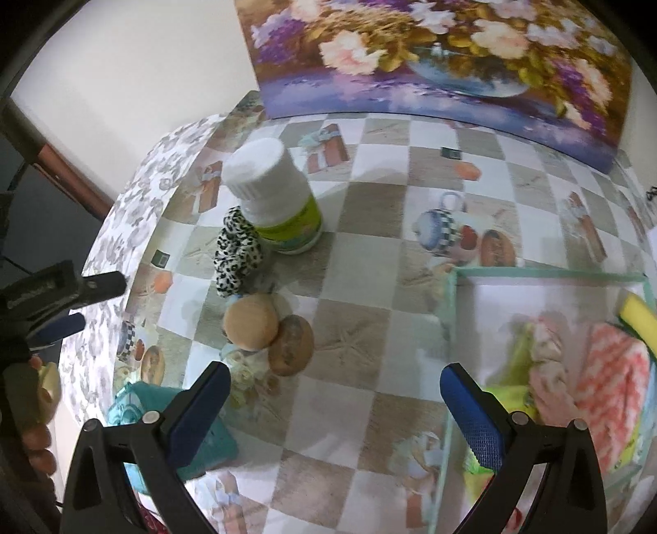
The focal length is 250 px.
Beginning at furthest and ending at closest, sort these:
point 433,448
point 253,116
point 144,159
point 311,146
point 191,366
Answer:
point 144,159 > point 253,116 > point 311,146 > point 191,366 > point 433,448

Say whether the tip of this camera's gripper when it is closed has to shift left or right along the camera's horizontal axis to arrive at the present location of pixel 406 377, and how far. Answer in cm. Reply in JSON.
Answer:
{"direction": "right", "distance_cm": 5.5}

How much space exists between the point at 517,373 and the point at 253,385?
22.0 cm

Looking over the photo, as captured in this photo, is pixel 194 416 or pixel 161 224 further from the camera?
pixel 161 224

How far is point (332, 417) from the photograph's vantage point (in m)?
0.179

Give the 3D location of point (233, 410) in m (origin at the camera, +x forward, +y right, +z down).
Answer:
(0.196, -0.089, 0.108)

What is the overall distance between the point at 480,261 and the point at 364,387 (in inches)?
5.79

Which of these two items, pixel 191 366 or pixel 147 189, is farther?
pixel 147 189

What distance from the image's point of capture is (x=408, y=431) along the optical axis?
0.537 feet

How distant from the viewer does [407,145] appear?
0.257m

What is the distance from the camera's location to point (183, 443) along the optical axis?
6.1cm

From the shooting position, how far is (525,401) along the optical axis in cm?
12.2

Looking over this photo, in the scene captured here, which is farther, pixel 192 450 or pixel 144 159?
pixel 144 159

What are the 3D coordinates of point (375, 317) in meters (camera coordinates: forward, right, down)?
(0.200, 0.035, 0.023)

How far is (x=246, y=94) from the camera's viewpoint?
0.347 m

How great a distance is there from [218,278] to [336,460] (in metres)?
0.183

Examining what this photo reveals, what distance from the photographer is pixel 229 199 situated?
28.5cm

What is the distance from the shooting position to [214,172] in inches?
12.10

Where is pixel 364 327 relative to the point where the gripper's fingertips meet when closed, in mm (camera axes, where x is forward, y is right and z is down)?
(70, 24, -6)

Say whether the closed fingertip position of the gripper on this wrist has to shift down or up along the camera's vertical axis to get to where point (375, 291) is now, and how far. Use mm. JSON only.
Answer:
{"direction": "up", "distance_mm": 35}

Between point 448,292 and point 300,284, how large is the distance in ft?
0.410

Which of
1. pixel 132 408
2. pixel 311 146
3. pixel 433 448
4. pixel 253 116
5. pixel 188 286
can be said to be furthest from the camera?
pixel 253 116

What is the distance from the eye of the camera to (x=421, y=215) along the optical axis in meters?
0.222

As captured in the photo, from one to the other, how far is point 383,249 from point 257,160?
13.0 cm

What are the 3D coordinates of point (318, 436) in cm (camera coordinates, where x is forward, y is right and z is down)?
(17.6, -1.1, 11.6)

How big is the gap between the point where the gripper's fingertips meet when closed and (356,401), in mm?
73

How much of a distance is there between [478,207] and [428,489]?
0.258 metres
